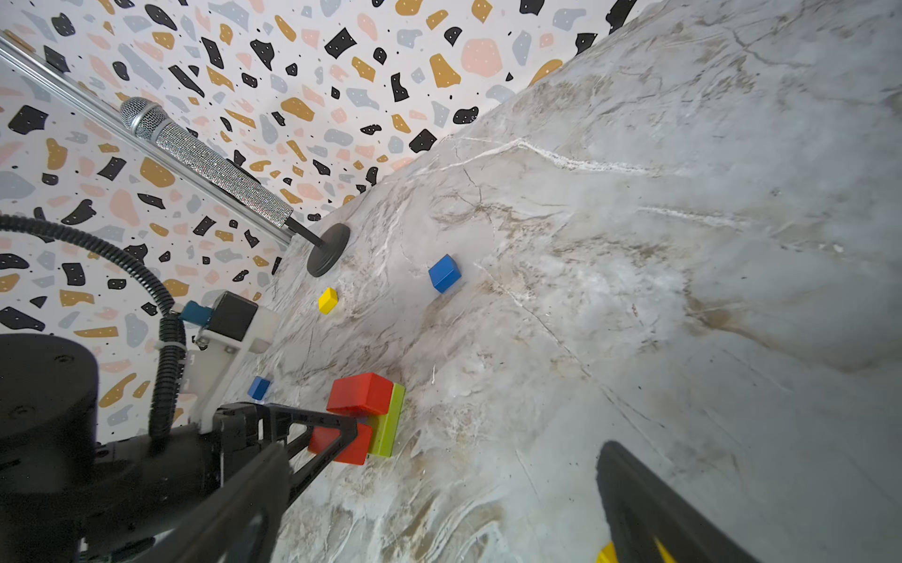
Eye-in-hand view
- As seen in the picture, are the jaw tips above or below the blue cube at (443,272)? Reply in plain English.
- In the picture, the jaw tips are below the blue cube at (443,272).
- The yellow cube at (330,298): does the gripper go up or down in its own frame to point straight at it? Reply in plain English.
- It's down in the gripper's frame.
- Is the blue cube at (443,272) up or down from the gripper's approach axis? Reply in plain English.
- Move the gripper down.
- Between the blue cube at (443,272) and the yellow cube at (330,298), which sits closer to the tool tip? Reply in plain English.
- The closer one is the blue cube.
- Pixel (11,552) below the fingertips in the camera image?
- Yes.
